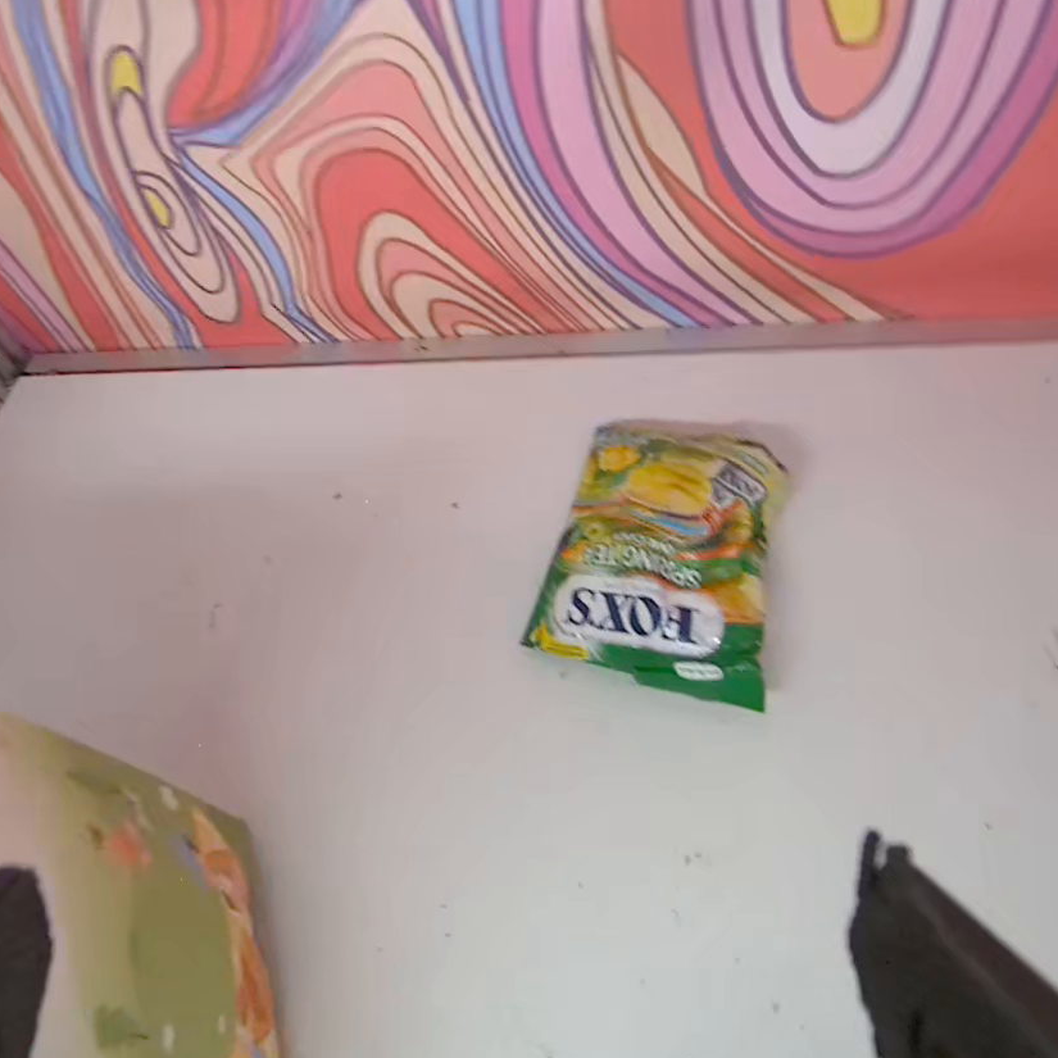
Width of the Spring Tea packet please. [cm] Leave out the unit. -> 11.0
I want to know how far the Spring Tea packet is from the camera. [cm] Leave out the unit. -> 45.3
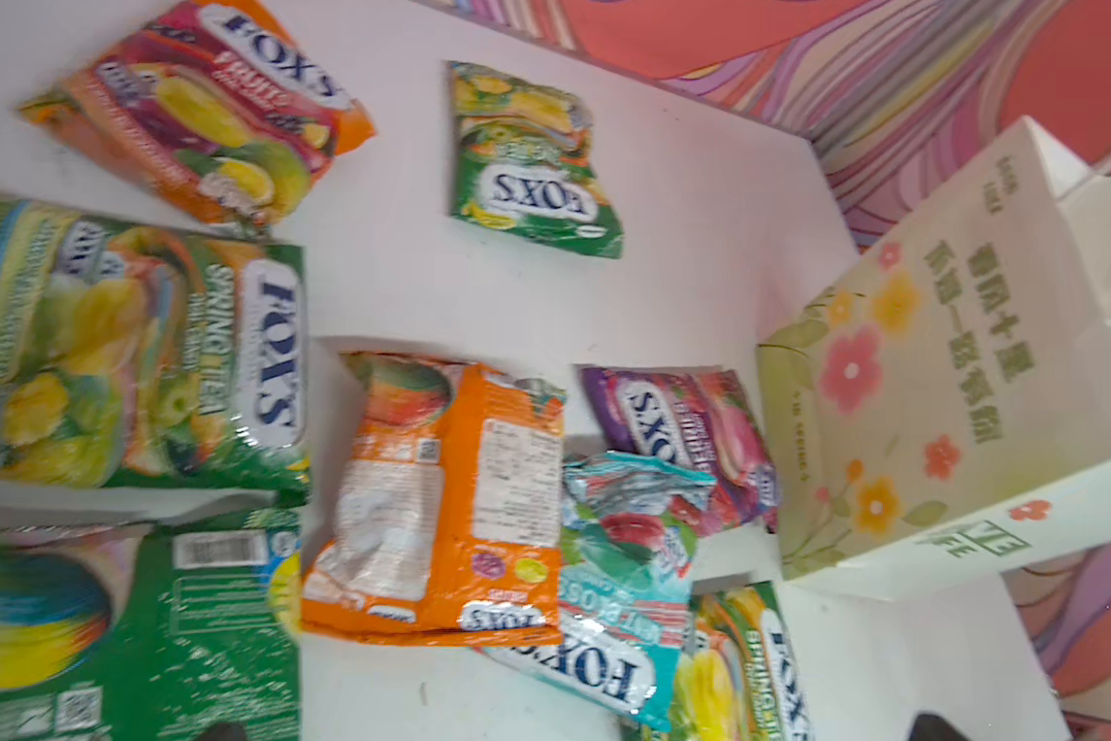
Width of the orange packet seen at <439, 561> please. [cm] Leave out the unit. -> 11.5
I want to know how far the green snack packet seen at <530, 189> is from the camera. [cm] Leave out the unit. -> 48.1
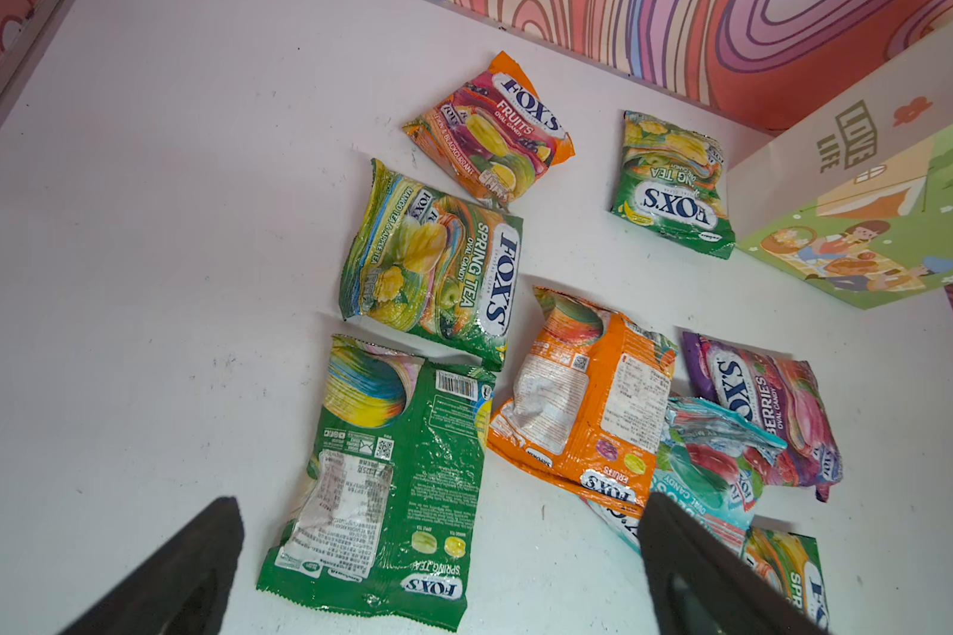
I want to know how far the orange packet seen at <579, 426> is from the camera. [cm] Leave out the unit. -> 30.6
